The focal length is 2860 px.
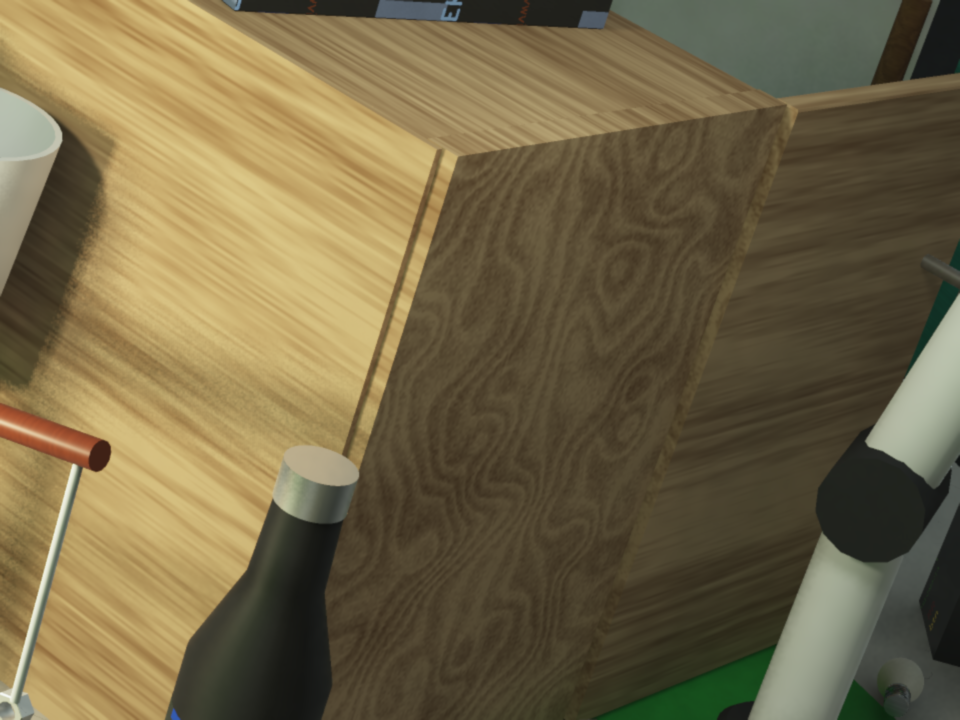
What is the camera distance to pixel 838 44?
109.35 inches

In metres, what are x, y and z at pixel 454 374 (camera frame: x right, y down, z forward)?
(-0.011, 0.006, 1.190)

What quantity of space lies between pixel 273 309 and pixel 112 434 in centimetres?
11.7

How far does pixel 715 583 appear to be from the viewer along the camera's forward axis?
58.10 inches

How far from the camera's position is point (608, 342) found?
4.193 ft

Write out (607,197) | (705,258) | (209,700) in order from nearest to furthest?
(209,700) → (607,197) → (705,258)

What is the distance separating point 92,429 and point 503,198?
230 mm

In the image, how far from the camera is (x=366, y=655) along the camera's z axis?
1.25 meters

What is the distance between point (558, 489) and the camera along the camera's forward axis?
1310 millimetres

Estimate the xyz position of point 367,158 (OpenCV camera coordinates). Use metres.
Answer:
(-0.045, -0.080, 1.136)

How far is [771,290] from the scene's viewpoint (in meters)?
1.36

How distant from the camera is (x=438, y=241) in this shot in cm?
113.1

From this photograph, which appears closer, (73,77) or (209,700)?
(209,700)

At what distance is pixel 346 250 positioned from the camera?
3.775 feet

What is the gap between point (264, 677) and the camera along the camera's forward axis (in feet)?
3.63

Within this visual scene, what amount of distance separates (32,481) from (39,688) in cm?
9.7

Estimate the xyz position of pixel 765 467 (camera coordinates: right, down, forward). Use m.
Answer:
(0.145, 0.055, 1.453)

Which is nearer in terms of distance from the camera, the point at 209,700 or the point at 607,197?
the point at 209,700

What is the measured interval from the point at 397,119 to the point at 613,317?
0.18 meters

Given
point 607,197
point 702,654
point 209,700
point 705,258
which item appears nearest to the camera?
point 209,700

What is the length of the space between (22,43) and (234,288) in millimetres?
156

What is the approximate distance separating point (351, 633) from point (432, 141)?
0.23 metres
